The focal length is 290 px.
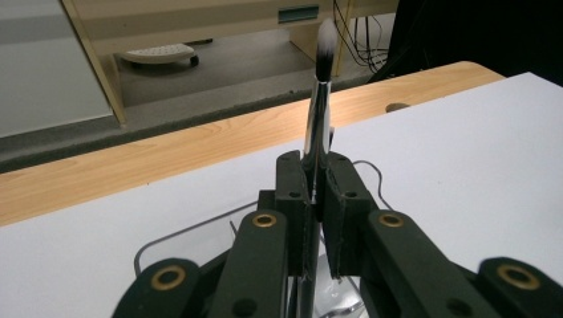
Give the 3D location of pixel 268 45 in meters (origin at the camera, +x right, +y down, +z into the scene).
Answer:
(-0.090, -0.775, 1.961)

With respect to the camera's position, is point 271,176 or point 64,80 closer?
point 271,176

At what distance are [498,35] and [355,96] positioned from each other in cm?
100.1

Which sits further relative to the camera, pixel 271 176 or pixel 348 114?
pixel 348 114

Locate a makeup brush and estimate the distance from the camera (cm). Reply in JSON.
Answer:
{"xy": [320, 100], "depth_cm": 8.9}

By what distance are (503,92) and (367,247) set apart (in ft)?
1.594

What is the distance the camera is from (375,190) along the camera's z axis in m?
0.284

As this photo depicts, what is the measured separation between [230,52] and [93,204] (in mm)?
1789

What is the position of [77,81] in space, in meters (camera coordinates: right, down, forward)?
(-0.790, -0.301, 1.104)

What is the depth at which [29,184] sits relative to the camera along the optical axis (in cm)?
29.8

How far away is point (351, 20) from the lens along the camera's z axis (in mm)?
1599

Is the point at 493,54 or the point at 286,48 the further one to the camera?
the point at 286,48

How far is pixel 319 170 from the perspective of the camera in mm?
96

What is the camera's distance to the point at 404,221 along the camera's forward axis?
71 mm

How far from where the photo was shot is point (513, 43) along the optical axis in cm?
102.6

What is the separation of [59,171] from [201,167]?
153 millimetres

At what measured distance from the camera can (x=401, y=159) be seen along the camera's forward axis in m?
0.316

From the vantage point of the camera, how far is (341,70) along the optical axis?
5.780 feet
